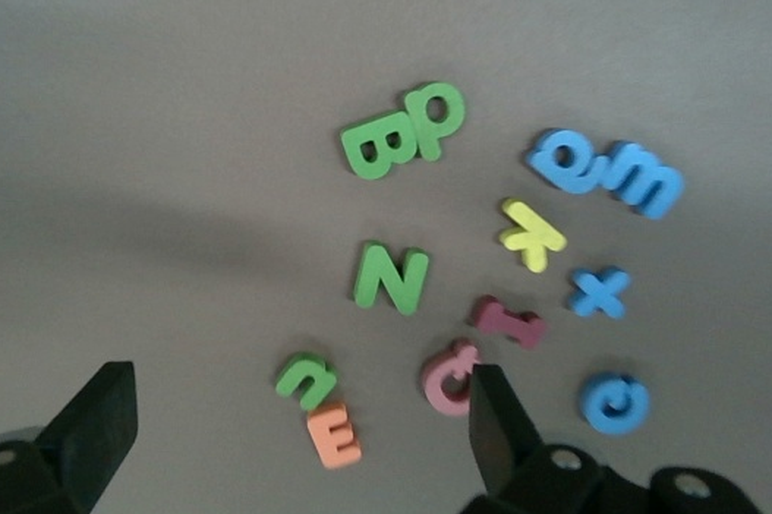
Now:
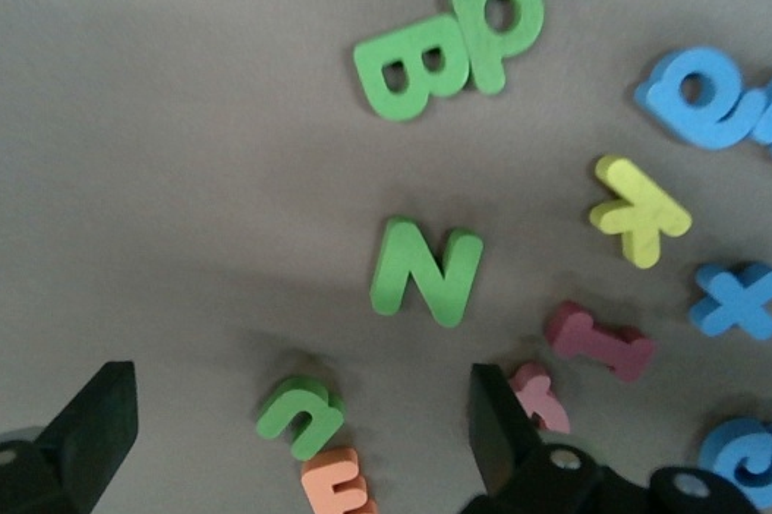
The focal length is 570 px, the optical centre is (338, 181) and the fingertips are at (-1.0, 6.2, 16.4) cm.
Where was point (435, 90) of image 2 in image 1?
[395, 159]
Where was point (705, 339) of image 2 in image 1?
[579, 318]
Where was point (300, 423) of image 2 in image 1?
[306, 384]
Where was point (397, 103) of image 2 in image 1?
[370, 168]
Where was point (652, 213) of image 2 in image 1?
[540, 236]
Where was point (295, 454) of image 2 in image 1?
[302, 406]
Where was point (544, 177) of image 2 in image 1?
[468, 213]
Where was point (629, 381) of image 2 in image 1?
[529, 349]
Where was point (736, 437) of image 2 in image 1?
[602, 384]
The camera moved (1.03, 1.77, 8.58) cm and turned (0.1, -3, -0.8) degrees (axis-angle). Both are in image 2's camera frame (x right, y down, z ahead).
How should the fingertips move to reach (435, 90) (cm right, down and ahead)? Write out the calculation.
Match in image 1: (395, 159)
Lens distortion: small
Without the rotation = (395, 159) rotated by (-0.1, 3, 0.8) degrees = (426, 161)
Shift in y = 161 - 90 = 71 px
Pixels from centre = 161 - 181 = -20 px
Depth = (focal length * move down - pixels from centre * move ahead) / shift = (570 * 1.77 - (-20) * 8.58) / 71 = (1008.9 - (-171.6)) / 71 = 1180.5 / 71 = 16.6 cm
Right of the camera = (x - centre x) * depth / focal length = (435 - 338) * 16.6 / 570 = 2.8 cm
Down from the camera = (y - centre y) * depth / focal length = (90 - 181) * 16.6 / 570 = -2.7 cm
From the fingertips = (right, down, depth) - fingertips = (2.8, -2.7, 16.6) - (-1.0, 6.2, 16.4) = (3.8, -8.9, 0.2) cm
Between the fingers? no
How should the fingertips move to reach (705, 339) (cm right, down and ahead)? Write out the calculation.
Match in image 1: (579, 318)
Lens distortion: small
Without the rotation = (579, 318) rotated by (-0.1, 3, 0.8) degrees = (613, 326)
Shift in x = 613 - 705 = -92 px
Pixels from centre = 613 - 338 = 275 px
Depth = (focal length * move right - pixels from centre * move ahead) / shift = (570 * 1.03 - 275 * 8.58) / (-92) = (587.1 - 2359.5) / (-92) = -1772.4 / (-92) = 19.3 cm
Right of the camera ~ 12.6 cm
Down from the camera ~ 5.4 cm
From the fingertips = (right, down, depth) - fingertips = (12.6, 5.4, 19.3) - (-1.0, 6.2, 16.4) = (13.6, -0.8, 2.9) cm
Between the fingers? no
